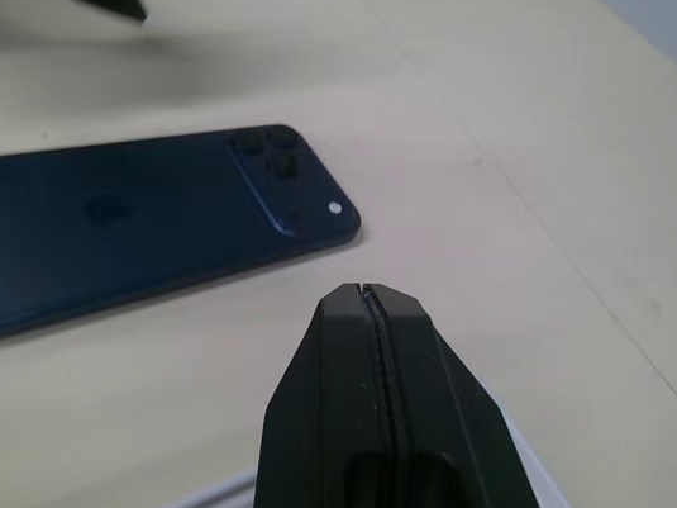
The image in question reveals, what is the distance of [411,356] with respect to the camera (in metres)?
0.07

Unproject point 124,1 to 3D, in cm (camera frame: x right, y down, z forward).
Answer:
(-9.6, -11.3, 22.1)

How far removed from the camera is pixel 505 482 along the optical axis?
0.06 m

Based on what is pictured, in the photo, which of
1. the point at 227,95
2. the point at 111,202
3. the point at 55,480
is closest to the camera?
the point at 55,480

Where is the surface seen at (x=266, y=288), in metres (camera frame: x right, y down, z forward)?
(-0.028, 0.013, 0.194)

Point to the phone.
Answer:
(134, 222)

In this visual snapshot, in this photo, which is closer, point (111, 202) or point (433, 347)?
point (433, 347)

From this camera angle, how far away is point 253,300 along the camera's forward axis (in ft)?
0.62

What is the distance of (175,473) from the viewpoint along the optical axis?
0.14 m

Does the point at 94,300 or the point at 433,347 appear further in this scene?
the point at 94,300

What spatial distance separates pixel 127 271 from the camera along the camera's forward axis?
0.17 metres

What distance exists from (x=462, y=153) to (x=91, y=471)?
0.24 m

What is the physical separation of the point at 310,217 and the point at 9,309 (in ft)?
0.39

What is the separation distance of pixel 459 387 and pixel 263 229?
14.8 cm

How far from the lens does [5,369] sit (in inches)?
5.80

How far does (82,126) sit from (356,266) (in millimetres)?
139

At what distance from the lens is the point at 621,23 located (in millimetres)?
537

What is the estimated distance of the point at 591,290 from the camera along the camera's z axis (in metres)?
0.25
